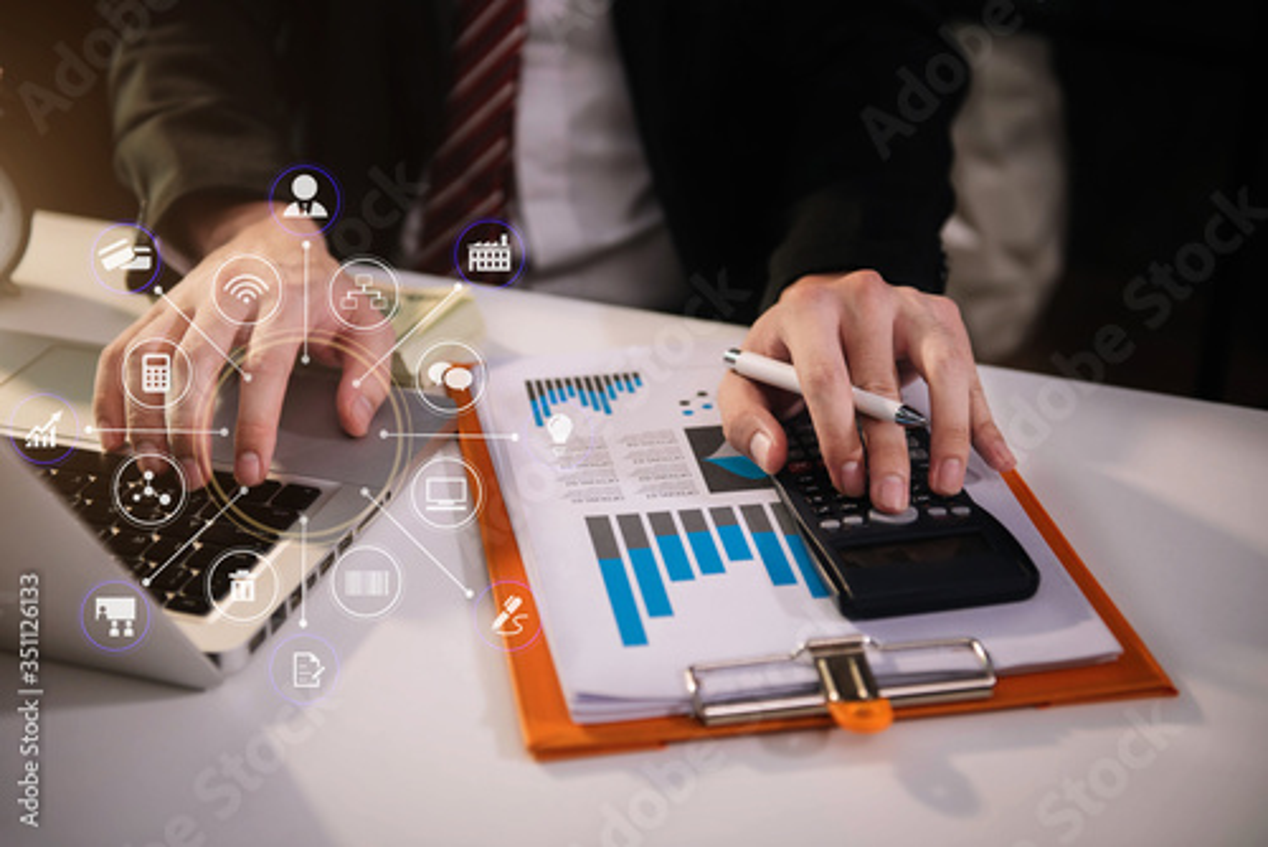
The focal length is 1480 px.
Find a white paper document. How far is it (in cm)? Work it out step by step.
Pixel: (698, 538)
Edge pixels: (500, 472), (1114, 655)
Size in pixels = √((1114 − 500)² + (655 − 472)²) = 641 px
True size ≈ 25.9 cm
Distance from the camera = focal length × true size ÷ size in pixels = 1480 × 25.9 ÷ 641 = 59.8 cm
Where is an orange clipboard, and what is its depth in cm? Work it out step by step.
Pixel: (663, 731)
Edge pixels: (511, 655), (1160, 665)
Size in pixels = √((1160 − 511)² + (665 − 655)²) = 649 px
True size ≈ 23.9 cm
Distance from the camera = focal length × true size ÷ size in pixels = 1480 × 23.9 ÷ 649 = 54.5 cm
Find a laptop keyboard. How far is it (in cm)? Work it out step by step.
Pixel: (176, 536)
Edge pixels: (39, 472), (275, 543)
Size in pixels = √((275 − 39)² + (543 − 472)²) = 246 px
True size ≈ 9.6 cm
Distance from the camera = focal length × true size ÷ size in pixels = 1480 × 9.6 ÷ 246 = 57.8 cm
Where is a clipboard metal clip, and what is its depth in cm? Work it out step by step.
Pixel: (840, 680)
Edge pixels: (691, 696), (992, 668)
Size in pixels = √((992 − 691)² + (696 − 668)²) = 302 px
True size ≈ 11.0 cm
Distance from the camera = focal length × true size ÷ size in pixels = 1480 × 11.0 ÷ 302 = 53.9 cm
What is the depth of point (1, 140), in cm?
74.3
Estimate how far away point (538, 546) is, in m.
0.60
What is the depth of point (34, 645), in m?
0.54
